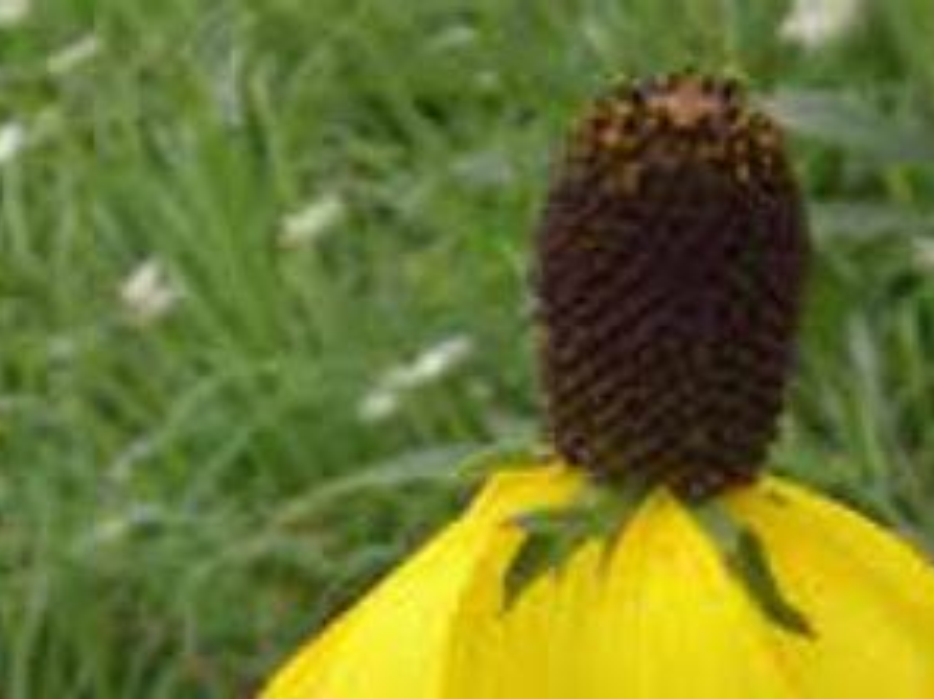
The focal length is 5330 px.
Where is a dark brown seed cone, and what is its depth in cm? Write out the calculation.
Position in the image: (669, 286)
Endpoints: (659, 484), (681, 76)
Size in pixels = sqrt((681 - 659)^2 + (484 - 76)^2) = 409 px
True size ≈ 2.1 cm
Distance = focal length * true size / size in pixels = 5330 * 2.1 / 409 = 27.4 cm
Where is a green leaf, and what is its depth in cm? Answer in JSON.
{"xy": [565, 534], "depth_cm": 25.5}
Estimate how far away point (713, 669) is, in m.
0.248
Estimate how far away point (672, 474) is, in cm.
26.4
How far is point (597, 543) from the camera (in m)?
0.258
